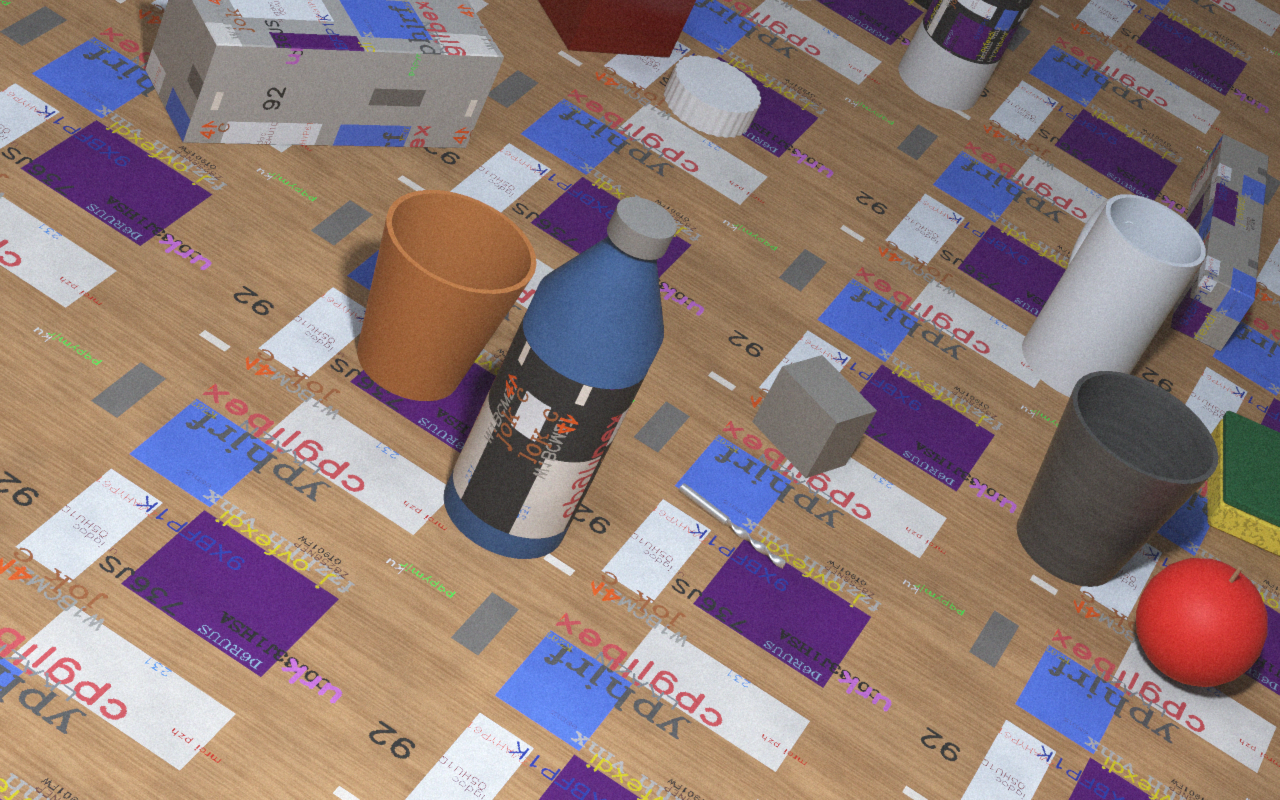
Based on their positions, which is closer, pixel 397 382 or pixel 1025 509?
pixel 397 382

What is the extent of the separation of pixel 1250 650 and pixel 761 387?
1.011ft

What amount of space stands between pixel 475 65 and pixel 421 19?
0.134ft

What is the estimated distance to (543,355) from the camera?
51.48 inches

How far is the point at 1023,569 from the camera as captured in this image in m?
1.53

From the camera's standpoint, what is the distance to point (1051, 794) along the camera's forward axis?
139.9 cm

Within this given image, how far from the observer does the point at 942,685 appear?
1.43m

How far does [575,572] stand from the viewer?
1.39m

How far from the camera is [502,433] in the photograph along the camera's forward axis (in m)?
1.34

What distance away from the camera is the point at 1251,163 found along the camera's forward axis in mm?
1903

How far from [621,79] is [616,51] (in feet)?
0.09

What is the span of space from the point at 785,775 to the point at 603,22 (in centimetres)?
60.5

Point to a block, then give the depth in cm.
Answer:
[814,416], 150.5 cm

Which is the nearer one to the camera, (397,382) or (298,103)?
(397,382)

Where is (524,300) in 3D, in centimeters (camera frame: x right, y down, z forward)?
(-6.5, -5.6, 154.4)

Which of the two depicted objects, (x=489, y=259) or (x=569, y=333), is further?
(x=489, y=259)

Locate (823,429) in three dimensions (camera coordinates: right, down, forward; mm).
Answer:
(100, 16, 1502)

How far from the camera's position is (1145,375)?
173.4 cm

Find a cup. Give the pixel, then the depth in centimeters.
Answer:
(1103, 492), 149.0 centimeters
